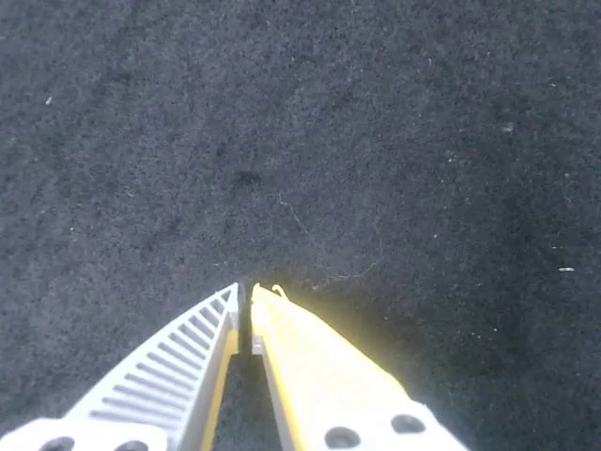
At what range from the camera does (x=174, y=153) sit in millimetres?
145

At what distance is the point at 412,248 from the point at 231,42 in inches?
3.67

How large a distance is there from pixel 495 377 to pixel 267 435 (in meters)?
0.076

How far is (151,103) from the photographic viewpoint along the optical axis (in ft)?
0.479

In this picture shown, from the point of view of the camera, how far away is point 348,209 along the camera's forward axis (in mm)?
142

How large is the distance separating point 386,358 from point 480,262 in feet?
0.145

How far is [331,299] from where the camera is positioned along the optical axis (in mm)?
140

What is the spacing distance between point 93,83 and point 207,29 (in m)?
0.043

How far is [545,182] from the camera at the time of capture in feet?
0.470

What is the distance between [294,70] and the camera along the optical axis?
0.147 m

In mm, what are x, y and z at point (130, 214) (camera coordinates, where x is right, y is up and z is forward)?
(-53, 1, 143)

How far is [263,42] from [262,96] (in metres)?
0.019

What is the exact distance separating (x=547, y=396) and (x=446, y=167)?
81 mm

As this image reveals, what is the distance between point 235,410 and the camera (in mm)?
135

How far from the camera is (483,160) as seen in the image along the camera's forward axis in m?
0.144

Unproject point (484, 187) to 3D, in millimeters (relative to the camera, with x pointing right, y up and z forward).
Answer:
(65, 10, 143)

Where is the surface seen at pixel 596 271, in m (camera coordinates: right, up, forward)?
(0.102, -0.017, 0.141)

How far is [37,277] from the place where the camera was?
141mm
